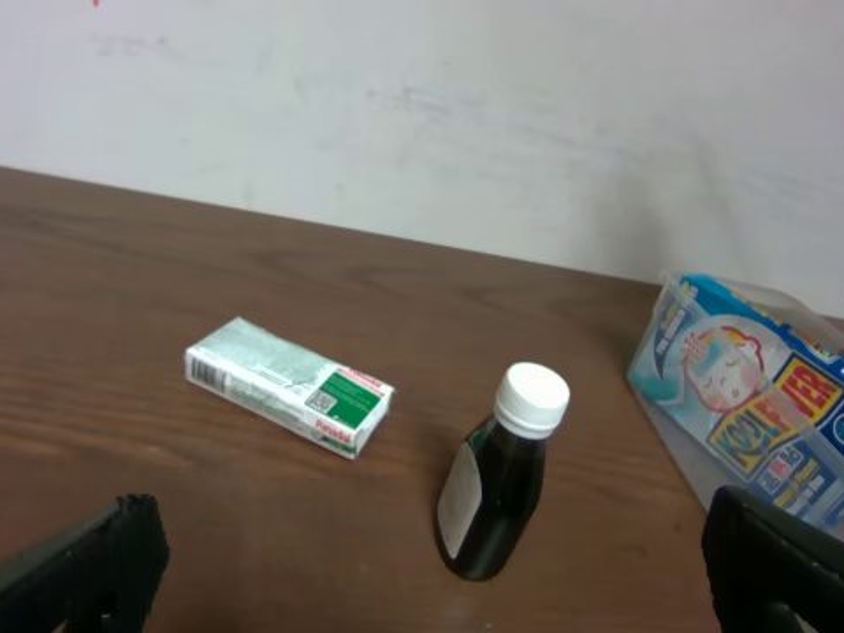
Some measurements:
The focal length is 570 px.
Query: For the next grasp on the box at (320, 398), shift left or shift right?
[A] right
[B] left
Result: [B]
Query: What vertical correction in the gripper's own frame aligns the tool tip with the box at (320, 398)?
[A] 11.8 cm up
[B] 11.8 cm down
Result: [B]
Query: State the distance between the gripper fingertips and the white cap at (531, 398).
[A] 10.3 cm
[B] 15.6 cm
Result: [B]
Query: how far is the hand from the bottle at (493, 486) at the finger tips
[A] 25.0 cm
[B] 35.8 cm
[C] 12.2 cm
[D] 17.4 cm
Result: [D]
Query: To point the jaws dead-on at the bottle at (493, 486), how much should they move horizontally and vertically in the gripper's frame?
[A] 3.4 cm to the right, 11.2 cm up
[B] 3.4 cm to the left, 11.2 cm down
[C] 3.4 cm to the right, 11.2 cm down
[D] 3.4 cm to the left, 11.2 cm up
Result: [C]
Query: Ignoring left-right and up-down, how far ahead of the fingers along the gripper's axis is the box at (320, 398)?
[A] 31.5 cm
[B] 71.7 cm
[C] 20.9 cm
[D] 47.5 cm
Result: [C]
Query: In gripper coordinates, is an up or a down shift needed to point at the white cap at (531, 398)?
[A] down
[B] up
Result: [A]
